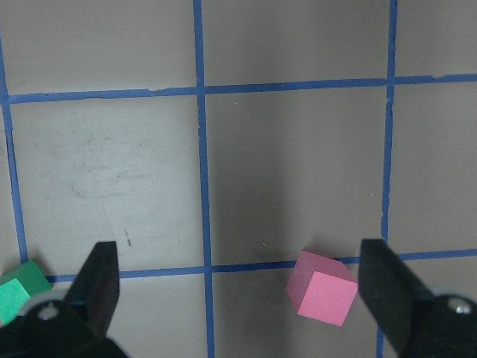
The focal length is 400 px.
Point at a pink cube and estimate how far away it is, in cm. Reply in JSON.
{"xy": [321, 288], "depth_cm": 49.3}
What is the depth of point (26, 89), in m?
0.490
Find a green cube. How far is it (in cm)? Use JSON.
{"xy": [26, 281], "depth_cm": 50.2}
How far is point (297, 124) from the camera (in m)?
0.511
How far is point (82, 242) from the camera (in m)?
0.528
